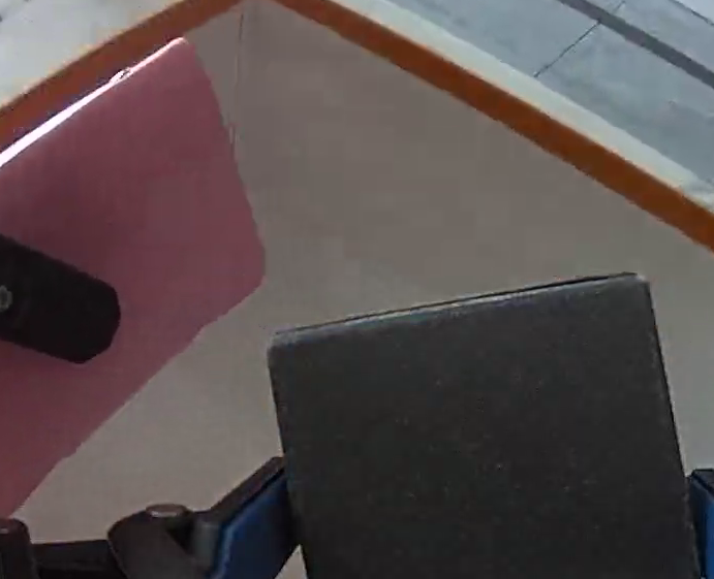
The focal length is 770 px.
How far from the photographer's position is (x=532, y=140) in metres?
0.252

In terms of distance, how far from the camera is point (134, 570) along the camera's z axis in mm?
81

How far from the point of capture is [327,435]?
12.7cm

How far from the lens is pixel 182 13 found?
10.76 inches

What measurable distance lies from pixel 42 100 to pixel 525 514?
0.201 m

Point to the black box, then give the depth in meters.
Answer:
[479,467], 0.123 meters

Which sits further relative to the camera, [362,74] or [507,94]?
[362,74]

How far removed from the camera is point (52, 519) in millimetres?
254

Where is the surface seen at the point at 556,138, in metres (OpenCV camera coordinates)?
(0.065, -0.050, 0.246)

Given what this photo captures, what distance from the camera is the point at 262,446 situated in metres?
0.287

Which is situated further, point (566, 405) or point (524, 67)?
point (524, 67)

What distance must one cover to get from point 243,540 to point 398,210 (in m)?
0.216

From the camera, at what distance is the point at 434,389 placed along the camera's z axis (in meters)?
0.126

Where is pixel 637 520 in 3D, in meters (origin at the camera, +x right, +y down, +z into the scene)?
(0.044, 0.038, 0.115)

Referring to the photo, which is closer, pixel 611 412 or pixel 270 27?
pixel 611 412

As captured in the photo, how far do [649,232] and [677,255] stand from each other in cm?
1.2

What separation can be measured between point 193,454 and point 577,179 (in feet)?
0.558

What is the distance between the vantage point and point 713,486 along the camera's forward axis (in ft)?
0.373
